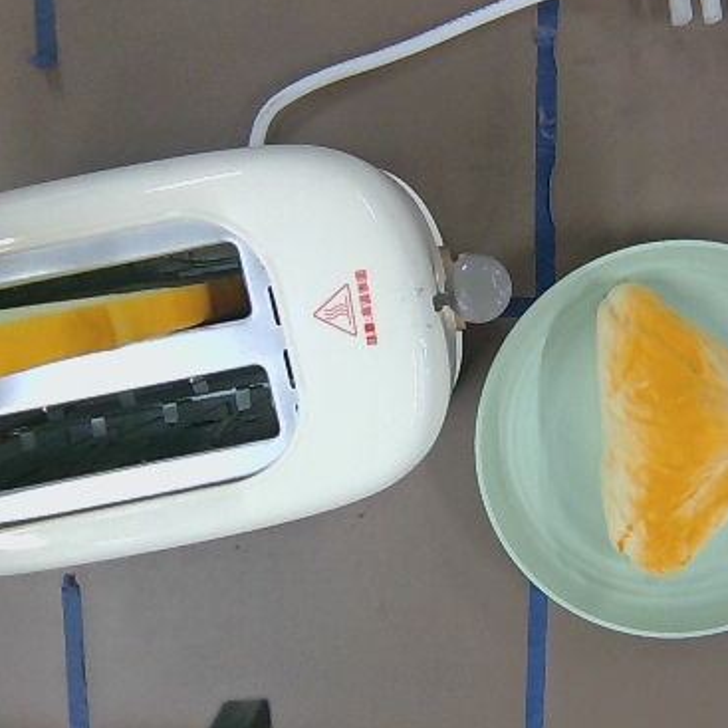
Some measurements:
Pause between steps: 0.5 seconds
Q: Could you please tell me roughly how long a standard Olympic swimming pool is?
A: A standard Olympic swimming pool is 50 metres long.
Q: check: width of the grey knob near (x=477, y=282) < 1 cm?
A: no
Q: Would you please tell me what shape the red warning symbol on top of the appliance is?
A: The red warning symbol is a triangle.
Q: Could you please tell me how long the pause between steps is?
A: 0.5 seconds
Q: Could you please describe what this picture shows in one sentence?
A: The picture shows a white two-slot toaster with a yellow item in one slot, next to a light green plate with a golden, roughly triangular piece of food on it.
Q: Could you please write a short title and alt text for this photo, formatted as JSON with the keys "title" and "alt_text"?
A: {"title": "Toaster and Plate from Above", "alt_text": "A white toaster with something yellow in one slot, beside a pale green plate holding a golden piece of food, on a brownish surface marked with blue tape."}
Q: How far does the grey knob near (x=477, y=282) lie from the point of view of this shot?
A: 32.5 cm
